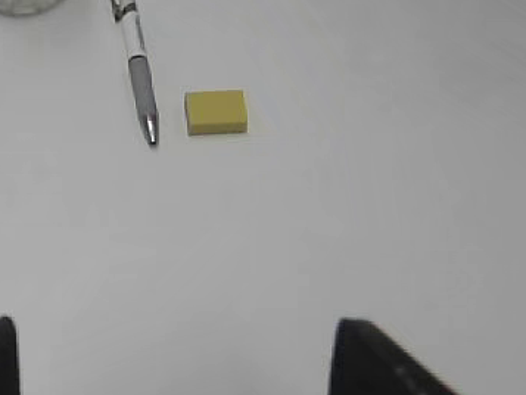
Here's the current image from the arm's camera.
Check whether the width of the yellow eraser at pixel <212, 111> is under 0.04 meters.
yes
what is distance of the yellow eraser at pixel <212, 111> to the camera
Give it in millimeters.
385 millimeters
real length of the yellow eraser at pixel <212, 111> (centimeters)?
3.2 centimeters
